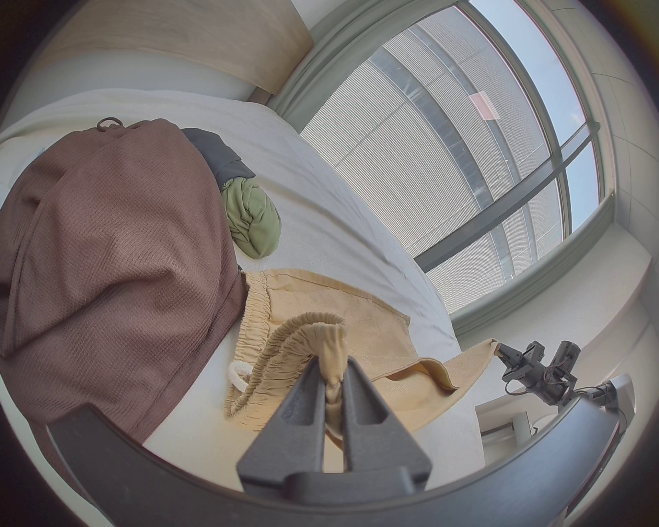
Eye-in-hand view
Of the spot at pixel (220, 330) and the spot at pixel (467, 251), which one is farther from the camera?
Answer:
The spot at pixel (467, 251).
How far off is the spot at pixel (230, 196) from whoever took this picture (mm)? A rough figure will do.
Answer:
215 millimetres.
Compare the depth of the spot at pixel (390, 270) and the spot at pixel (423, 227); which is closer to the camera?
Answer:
The spot at pixel (390, 270).
